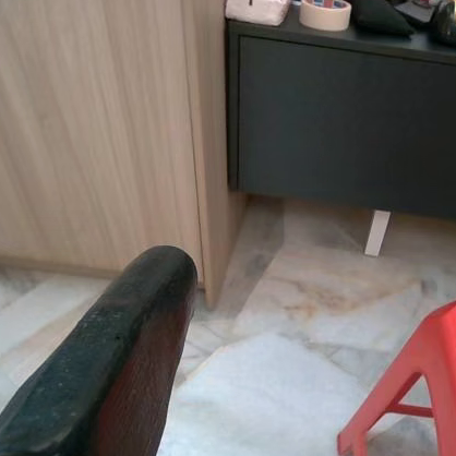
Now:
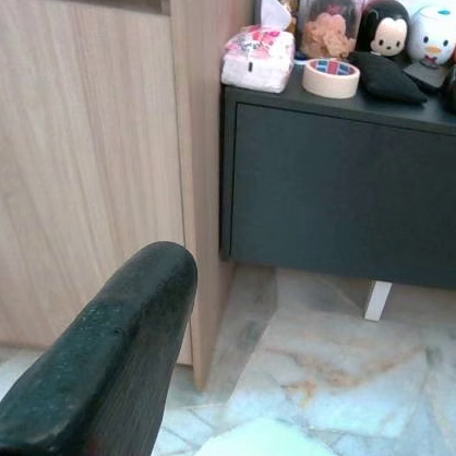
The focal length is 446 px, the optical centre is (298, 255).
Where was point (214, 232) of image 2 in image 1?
[222, 160]
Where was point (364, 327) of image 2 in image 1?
[364, 262]
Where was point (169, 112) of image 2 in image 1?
[177, 33]
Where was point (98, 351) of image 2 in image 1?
on the gripper
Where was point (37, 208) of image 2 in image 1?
[67, 128]
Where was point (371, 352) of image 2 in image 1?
[370, 282]
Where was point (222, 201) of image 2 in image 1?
[229, 132]
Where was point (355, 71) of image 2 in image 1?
[347, 5]
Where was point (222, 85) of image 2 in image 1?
[226, 19]
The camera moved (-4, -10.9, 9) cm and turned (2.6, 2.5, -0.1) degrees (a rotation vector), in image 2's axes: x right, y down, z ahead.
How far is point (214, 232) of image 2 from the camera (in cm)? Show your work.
In image 1: (222, 160)
Lens distortion: small
Without the rotation = (222, 160) rotated by (-2.6, -2.5, 0.1) degrees = (203, 180)
Parallax in y = 180 - 232 = -52 px
Pixels from centre = 180 - 255 = -75 px
Depth = (focal length · move down - pixels from centre · move ahead) / parallax = (446 · (-10.9) - (-75) · 9) / (-52) = (-4861.4 - (-675)) / (-52) = -4186.4 / (-52) = 80.5 cm
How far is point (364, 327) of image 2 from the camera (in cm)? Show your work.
In image 1: (364, 262)
Lens distortion: small
Without the rotation = (364, 262) rotated by (-2.6, -2.5, 0.1) degrees = (344, 282)
Parallax in y = 282 - 327 = -45 px
Pixels from centre = 282 - 255 = 27 px
Depth = (focal length · move down - pixels from centre · move ahead) / parallax = (446 · (-10.9) - 27 · 9) / (-45) = (-4861.4 - 243) / (-45) = -5104.4 / (-45) = 113.4 cm
